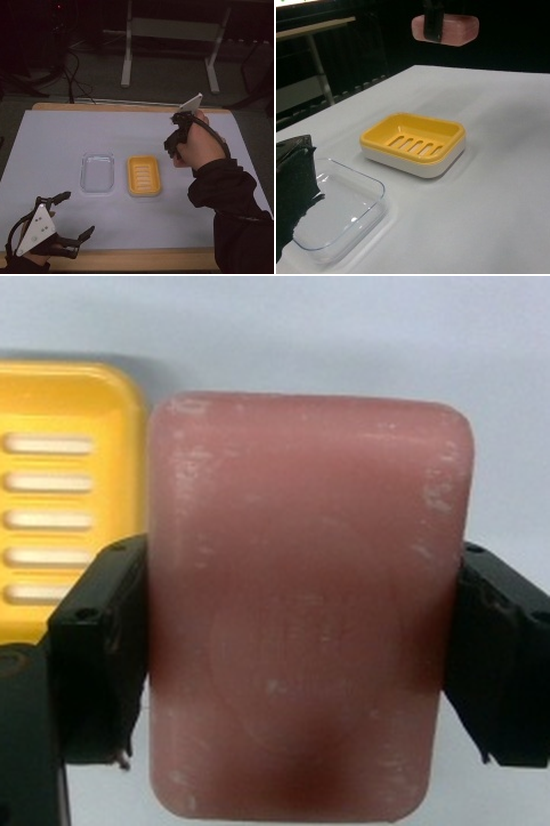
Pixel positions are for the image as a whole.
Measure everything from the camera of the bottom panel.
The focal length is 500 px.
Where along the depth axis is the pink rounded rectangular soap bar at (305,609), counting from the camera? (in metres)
0.080

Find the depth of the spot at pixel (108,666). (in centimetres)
6.9

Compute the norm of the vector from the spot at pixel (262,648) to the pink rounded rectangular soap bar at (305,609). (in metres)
0.009

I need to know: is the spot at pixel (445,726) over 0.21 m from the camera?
yes

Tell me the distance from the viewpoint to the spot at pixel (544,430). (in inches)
10.2

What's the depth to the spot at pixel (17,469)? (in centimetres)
21.7

